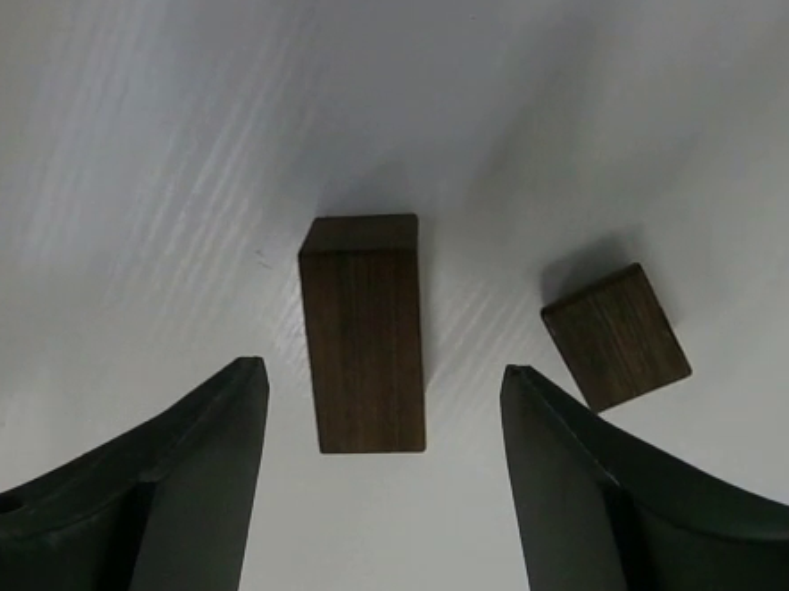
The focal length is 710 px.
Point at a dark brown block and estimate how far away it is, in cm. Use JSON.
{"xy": [359, 259], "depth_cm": 17.0}
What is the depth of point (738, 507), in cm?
7.7
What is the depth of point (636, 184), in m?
0.189
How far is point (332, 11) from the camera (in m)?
0.176
